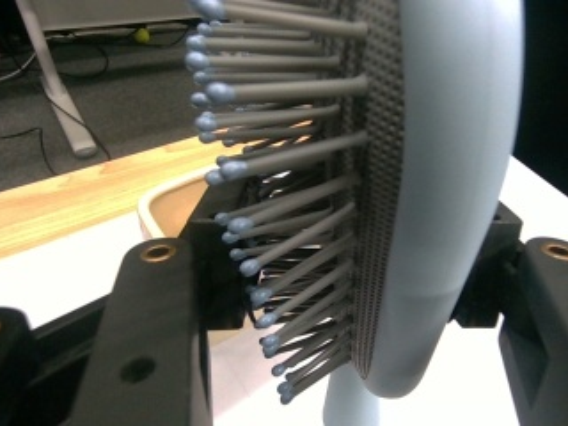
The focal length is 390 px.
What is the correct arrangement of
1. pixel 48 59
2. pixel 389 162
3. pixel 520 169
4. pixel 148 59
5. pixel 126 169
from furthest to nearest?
pixel 148 59, pixel 48 59, pixel 520 169, pixel 126 169, pixel 389 162

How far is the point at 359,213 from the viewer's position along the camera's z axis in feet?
0.239

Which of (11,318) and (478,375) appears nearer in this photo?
(11,318)

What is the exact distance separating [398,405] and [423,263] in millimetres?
271

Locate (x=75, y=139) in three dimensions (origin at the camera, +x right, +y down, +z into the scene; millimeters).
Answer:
(-694, -247, 1355)

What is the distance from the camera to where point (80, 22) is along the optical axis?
4.694ft

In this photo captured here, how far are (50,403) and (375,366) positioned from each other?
0.063 m

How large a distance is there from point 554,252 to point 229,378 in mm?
262

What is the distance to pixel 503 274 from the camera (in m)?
0.081

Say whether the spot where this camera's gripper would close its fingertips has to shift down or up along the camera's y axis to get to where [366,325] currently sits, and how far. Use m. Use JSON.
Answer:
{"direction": "down", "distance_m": 0.029}

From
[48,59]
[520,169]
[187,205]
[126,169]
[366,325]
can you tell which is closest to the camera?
[366,325]

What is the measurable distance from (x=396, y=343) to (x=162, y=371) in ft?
0.159

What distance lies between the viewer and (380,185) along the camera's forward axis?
0.064 metres

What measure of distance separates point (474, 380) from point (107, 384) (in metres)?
0.331

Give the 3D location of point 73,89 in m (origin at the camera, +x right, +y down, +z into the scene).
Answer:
(-0.817, -0.483, 1.582)

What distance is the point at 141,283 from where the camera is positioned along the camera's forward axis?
0.239ft

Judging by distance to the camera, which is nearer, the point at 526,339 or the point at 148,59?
the point at 526,339

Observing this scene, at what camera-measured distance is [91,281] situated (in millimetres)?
330

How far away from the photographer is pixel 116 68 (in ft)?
5.639

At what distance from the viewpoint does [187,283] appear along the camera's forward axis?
0.237 ft

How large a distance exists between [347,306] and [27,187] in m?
0.424

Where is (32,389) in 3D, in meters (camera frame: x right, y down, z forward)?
(-0.041, 0.029, 0.067)

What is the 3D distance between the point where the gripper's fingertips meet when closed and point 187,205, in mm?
197

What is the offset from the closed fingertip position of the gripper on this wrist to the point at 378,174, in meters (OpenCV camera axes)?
(0.001, -0.002, -0.043)

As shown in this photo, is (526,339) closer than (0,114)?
Yes

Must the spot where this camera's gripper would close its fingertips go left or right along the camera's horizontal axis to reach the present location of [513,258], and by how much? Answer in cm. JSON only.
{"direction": "right", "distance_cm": 3.6}

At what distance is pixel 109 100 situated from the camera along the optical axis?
1.565 metres
